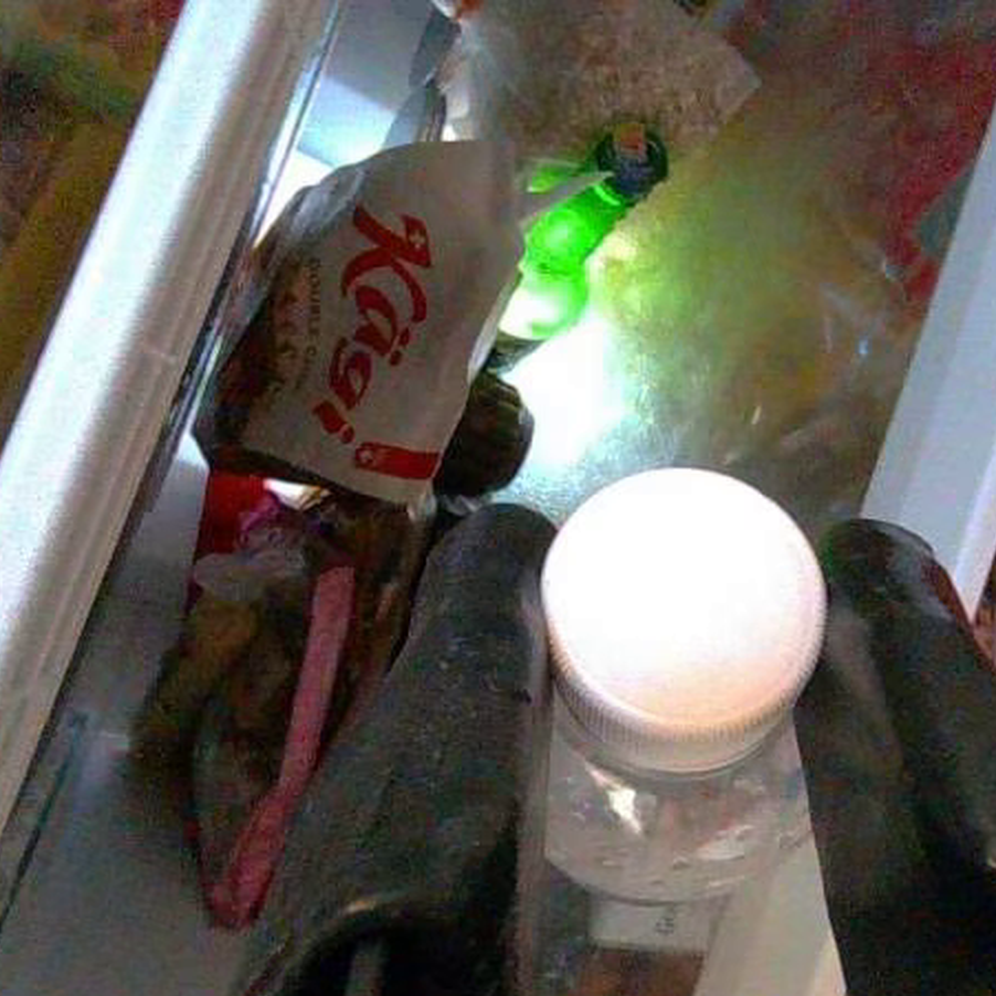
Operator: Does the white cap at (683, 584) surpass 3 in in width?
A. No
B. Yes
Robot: A
